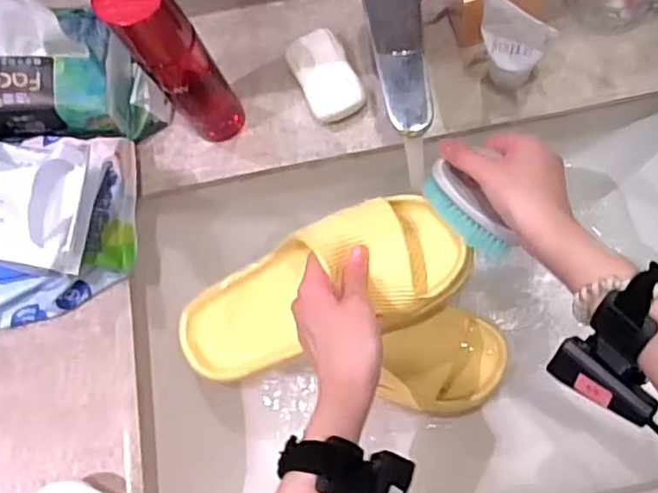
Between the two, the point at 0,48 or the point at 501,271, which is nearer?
the point at 0,48

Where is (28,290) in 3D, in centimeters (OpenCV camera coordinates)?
(-23.1, 3.4, 53.4)

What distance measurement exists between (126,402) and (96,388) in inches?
1.19

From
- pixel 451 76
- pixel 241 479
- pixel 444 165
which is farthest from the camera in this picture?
pixel 241 479

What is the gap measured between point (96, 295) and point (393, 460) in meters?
0.275

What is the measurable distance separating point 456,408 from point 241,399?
0.689ft

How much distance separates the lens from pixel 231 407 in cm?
63.1

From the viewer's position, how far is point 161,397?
1.887 ft

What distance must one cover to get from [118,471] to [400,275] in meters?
0.259

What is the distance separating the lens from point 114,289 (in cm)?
54.2

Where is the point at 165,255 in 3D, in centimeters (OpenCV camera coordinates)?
(-15.2, 0.8, 62.9)

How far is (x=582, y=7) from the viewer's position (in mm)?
533

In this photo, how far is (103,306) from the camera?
1.773 feet

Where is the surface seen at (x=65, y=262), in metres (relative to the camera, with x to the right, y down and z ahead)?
(-0.183, 0.010, 0.480)

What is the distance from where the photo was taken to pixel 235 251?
0.674 metres

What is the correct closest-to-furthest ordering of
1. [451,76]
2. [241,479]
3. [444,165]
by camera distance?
[444,165]
[451,76]
[241,479]

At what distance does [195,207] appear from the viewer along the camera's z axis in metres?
0.654

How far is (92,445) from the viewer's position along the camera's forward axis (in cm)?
51.9

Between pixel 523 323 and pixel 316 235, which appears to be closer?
pixel 316 235

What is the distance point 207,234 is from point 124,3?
290 millimetres

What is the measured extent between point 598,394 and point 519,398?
23.4 cm

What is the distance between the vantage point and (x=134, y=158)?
55.0 centimetres

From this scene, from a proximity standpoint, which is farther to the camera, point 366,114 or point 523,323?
point 523,323
